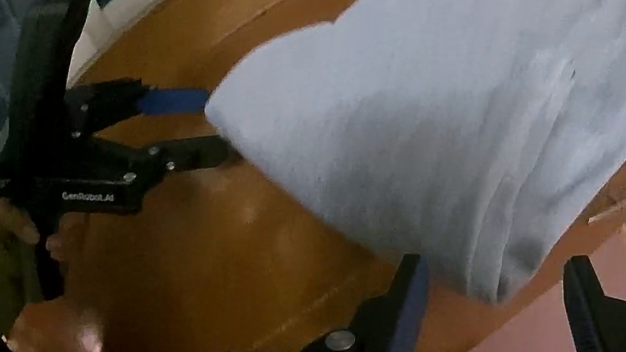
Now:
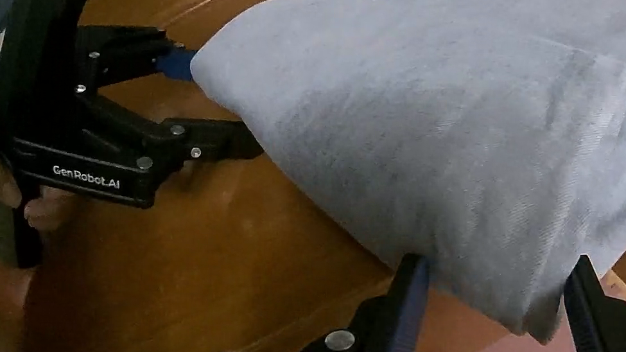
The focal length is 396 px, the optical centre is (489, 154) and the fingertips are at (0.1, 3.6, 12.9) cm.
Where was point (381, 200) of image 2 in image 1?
[358, 210]
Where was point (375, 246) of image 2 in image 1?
[367, 246]
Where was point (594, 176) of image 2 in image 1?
[532, 162]
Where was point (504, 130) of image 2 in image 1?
[451, 134]
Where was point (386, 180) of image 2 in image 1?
[360, 192]
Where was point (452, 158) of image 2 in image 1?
[406, 166]
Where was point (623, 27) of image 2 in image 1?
[579, 14]
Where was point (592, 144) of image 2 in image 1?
[521, 136]
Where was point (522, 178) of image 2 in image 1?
[465, 175]
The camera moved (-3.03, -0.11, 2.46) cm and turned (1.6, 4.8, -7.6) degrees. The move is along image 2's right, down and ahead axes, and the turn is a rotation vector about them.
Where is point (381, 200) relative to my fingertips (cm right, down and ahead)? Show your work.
Same point in image 1: (358, 210)
Lens distortion: too large to triangulate
Estimated depth ≈ 11.9 cm
Right of the camera ≈ -3.4 cm
Down from the camera ≈ 1.4 cm
Offset = (right, down, depth) - fingertips = (-3.4, 1.4, 11.9) - (0.1, 3.6, 12.9) = (-3.5, -2.2, -1.0) cm
If I closed now, would that point be between the fingertips? no
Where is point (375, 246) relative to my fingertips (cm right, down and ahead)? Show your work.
Same point in image 1: (367, 246)
Lens distortion: small
Without the rotation = (367, 246) rotated by (-1.6, -4.8, 7.6) degrees = (316, 241)
Shift in x = 316 - 375 = -59 px
Pixels from centre = 316 - 489 = -173 px
Depth = (focal length · move right - pixels from centre · move ahead) / shift = (396 · (-3.03) - (-173) · 2.46) / (-59) = (-1199.88 - (-425.58)) / (-59) = -774.3 / (-59) = 13.1 cm
Right of the camera ≈ -4.0 cm
Down from the camera ≈ 3.2 cm
Offset = (right, down, depth) - fingertips = (-4.0, 3.2, 13.1) - (0.1, 3.6, 12.9) = (-4.1, -0.4, 0.2) cm
If I closed now, would that point be between the fingertips? maybe
